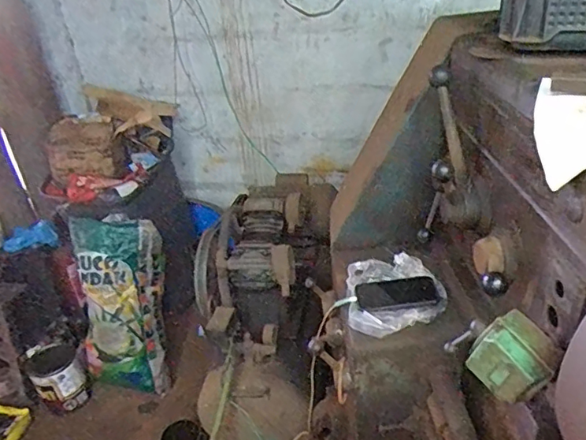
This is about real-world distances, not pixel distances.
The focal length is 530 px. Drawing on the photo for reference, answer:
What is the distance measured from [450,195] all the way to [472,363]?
0.315 meters

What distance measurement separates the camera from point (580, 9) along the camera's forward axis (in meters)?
0.761

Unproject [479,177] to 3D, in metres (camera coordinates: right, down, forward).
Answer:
(0.313, -0.071, 0.876)

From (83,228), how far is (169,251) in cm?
27.8

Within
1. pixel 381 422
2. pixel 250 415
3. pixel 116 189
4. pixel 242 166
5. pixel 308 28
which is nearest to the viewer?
pixel 381 422

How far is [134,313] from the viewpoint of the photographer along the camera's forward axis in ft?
5.777

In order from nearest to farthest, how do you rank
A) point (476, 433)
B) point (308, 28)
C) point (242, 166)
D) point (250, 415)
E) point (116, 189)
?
point (476, 433), point (250, 415), point (116, 189), point (308, 28), point (242, 166)

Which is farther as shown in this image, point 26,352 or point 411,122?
point 26,352

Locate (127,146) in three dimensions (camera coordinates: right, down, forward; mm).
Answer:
(-564, -251, 1845)

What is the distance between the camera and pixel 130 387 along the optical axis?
1754mm

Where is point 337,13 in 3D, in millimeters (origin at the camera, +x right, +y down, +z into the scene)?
(162, -750, 1919)

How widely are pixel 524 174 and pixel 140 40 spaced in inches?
70.92

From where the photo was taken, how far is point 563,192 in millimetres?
631

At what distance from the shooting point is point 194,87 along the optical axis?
205.4 cm

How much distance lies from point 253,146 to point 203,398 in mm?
1111

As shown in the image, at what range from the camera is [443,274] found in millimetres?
1079

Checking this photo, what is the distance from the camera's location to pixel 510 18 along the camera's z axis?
82.2cm

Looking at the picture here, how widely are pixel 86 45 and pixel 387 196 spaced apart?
6.178 feet

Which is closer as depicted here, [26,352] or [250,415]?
[250,415]

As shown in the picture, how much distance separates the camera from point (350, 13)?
6.255 feet

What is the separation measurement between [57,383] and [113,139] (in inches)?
31.61

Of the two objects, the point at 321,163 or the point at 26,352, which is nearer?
the point at 26,352

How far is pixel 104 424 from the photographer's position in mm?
1744
